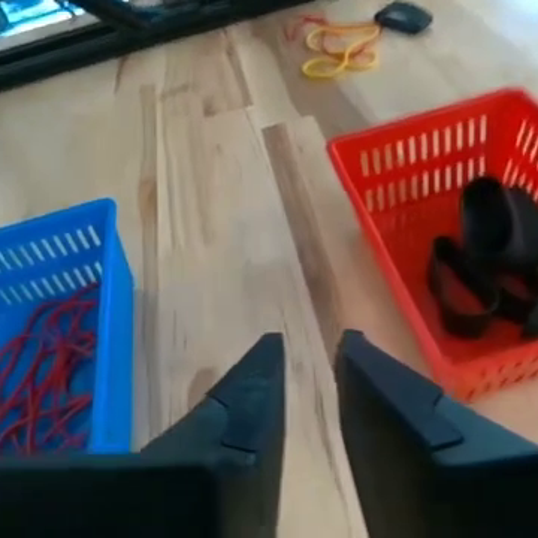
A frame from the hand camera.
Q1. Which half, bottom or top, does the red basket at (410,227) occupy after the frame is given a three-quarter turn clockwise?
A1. top

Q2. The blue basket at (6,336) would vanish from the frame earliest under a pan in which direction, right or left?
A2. right

